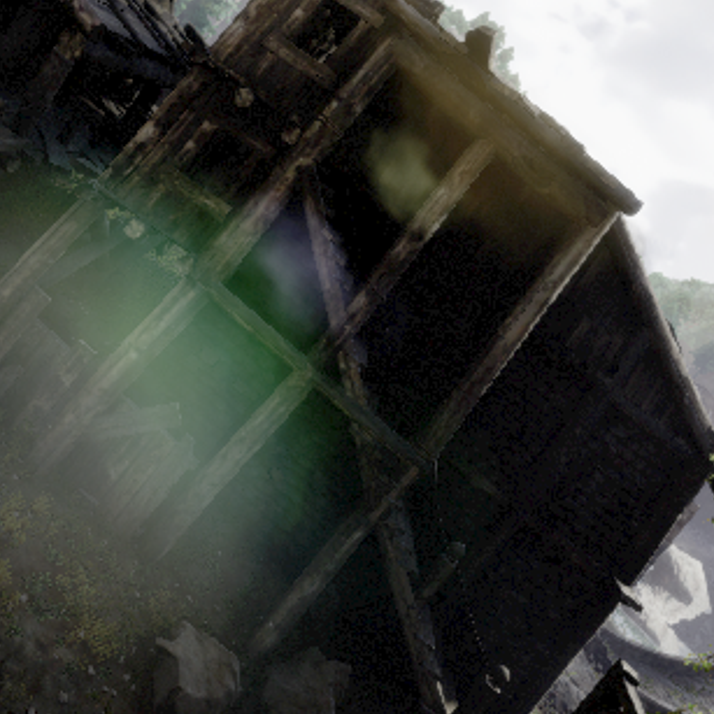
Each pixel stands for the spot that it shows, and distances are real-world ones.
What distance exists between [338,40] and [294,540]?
1154 centimetres

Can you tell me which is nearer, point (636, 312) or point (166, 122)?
point (166, 122)

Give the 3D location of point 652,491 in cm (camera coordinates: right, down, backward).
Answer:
(574, 246, -1524)

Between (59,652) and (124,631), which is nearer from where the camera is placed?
(59,652)

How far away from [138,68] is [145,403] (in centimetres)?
714

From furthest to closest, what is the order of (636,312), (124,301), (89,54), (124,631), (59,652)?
(124,301), (636,312), (89,54), (124,631), (59,652)

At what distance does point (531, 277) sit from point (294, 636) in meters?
7.74

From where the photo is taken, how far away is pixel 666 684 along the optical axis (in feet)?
111

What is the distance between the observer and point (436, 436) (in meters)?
12.7

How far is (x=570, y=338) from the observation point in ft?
48.1

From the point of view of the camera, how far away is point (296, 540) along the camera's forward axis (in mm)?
15506

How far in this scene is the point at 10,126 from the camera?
13.0m

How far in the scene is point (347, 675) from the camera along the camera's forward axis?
45.0 feet

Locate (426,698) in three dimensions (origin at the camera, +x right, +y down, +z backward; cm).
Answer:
(115, 544, -1362)

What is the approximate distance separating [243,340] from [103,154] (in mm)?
5806

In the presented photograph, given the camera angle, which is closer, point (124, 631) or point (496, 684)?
point (124, 631)

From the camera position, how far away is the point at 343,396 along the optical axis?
12.6m

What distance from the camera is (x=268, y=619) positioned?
1340 centimetres

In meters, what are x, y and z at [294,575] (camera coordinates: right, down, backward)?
(-1.23, 4.04, -15.55)

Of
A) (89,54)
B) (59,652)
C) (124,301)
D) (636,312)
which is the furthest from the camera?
(124,301)

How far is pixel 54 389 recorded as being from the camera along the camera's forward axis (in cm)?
1279

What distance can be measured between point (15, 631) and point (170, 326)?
4619 millimetres

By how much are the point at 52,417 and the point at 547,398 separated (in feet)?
29.7
